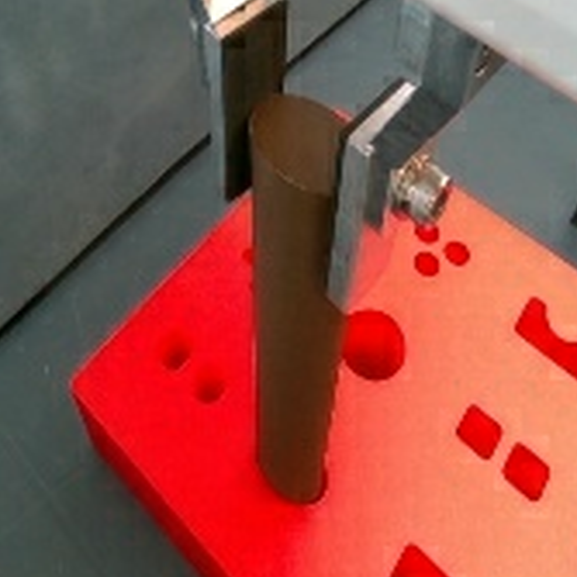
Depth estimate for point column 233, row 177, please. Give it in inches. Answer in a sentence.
Point column 233, row 177 appears at a camera distance of 6 inches.
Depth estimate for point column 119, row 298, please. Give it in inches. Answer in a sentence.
Point column 119, row 298 appears at a camera distance of 14 inches.
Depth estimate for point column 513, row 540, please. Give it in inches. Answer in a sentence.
Point column 513, row 540 appears at a camera distance of 9 inches.
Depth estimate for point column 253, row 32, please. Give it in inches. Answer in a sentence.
Point column 253, row 32 appears at a camera distance of 5 inches.
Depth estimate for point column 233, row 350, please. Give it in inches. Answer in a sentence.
Point column 233, row 350 appears at a camera distance of 11 inches.
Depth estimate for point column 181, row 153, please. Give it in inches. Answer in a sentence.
Point column 181, row 153 appears at a camera distance of 17 inches.
